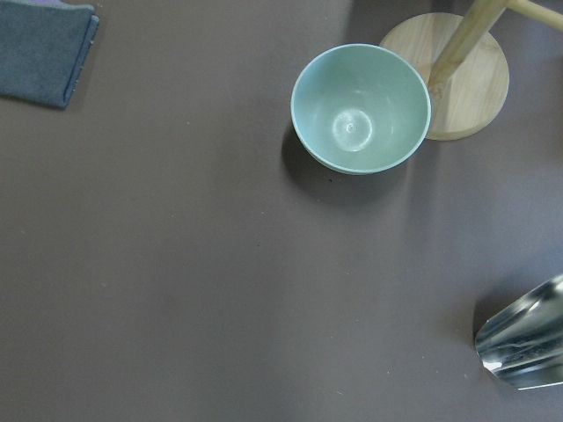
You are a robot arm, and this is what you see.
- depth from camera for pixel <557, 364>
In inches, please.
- Close to 14.8 inches.
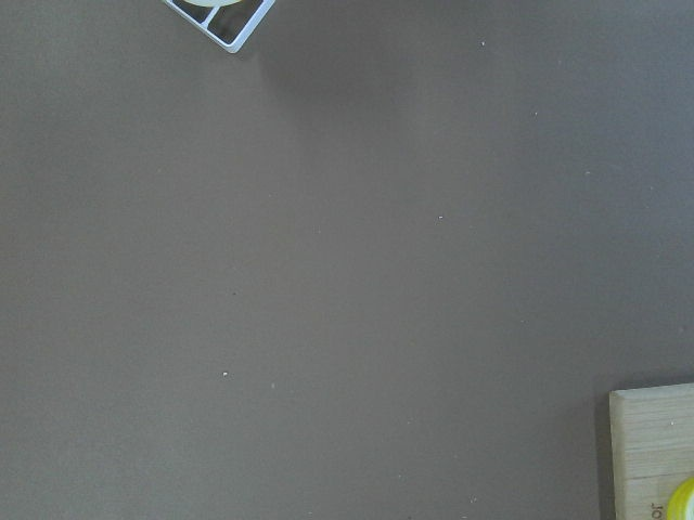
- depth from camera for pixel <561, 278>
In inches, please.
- Close to 15.3 inches.
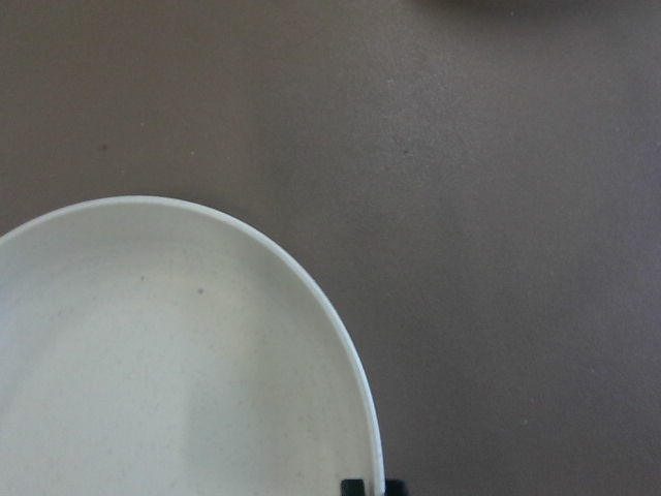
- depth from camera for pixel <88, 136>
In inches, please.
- Close to 9.1 inches.
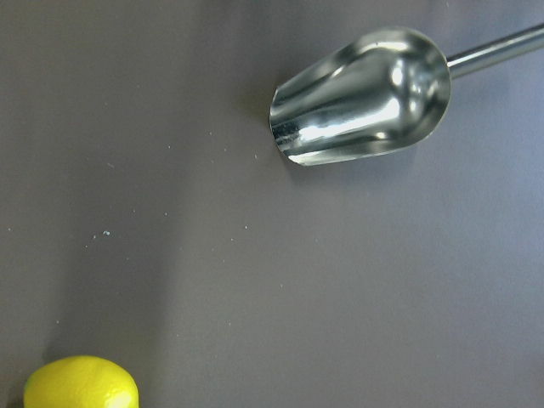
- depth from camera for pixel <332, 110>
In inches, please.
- Close to 12.9 inches.
